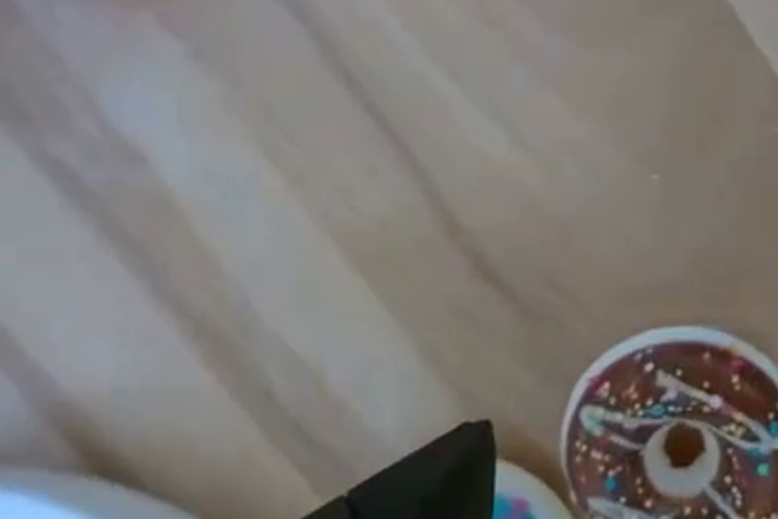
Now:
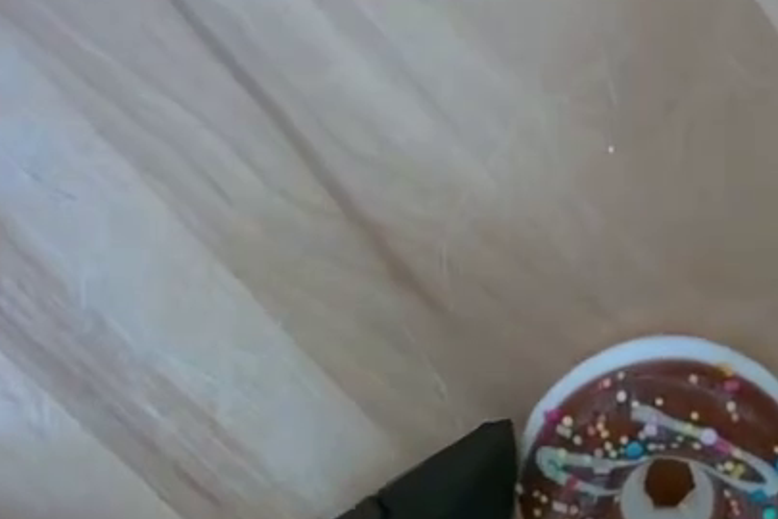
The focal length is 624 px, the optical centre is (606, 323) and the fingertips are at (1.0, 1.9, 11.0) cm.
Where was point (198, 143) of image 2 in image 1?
[337, 163]
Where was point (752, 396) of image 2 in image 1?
[752, 372]
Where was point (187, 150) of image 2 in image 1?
[327, 168]
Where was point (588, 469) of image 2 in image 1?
[620, 425]
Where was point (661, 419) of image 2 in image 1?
[680, 386]
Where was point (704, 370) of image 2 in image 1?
[715, 350]
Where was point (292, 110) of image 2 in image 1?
[411, 141]
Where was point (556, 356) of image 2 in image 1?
[600, 337]
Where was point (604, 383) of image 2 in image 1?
[636, 356]
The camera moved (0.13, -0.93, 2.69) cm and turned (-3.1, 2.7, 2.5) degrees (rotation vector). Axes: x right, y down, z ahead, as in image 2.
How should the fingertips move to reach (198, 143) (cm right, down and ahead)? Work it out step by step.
Same point in image 1: (337, 163)
Lens distortion: small
With the camera's turn undone = (337, 163) rotated by (3.1, -2.7, -2.5) degrees = (289, 136)
Parallax in x = 289 − 198 = 91 px
Pixels from centre = 289 − 606 = -317 px
Depth = (focal length × move right − pixels from centre × move ahead) / parallax = (624 × 0.13 − (-317) × 2.69) / 91 = (81.12 − (-852.73)) / 91 = 933.85 / 91 = 10.3 cm
Right of the camera = (x − centre x) × depth / focal length = (198 − 606) × 10.3 / 624 = -6.7 cm
Down from the camera = (y − centre y) × depth / focal length = (143 − 323) × 10.3 / 624 = -3.0 cm
Offset = (right, down, depth) − fingertips = (-6.7, -3.0, 10.3) − (1.0, 1.9, 11.0) = (-7.7, -4.9, -0.7) cm
Between the fingers? no
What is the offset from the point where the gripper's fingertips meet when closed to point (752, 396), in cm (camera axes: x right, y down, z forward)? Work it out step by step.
Same point in image 1: (752, 372)
Lens distortion: small
With the camera's turn undone = (752, 372) rotated by (3.1, -2.7, -2.5) degrees = (722, 332)
Parallax in y = 332 − 396 = -64 px
Pixels from centre = 332 − 323 = 9 px
Depth = (focal length × move down − pixels from centre × move ahead) / parallax = (624 × (-0.93) − 9 × 2.69) / (-64) = (-580.32 − 24.21) / (-64) = -604.53 / (-64) = 9.4 cm
Right of the camera = (x − centre x) × depth / focal length = (752 − 606) × 9.4 / 624 = 2.2 cm
Down from the camera = (y − centre y) × depth / focal length = (396 − 323) × 9.4 / 624 = 1.1 cm
Offset = (right, down, depth) − fingertips = (2.2, 1.1, 9.4) − (1.0, 1.9, 11.0) = (1.2, -0.8, -1.6) cm
Between the fingers? maybe
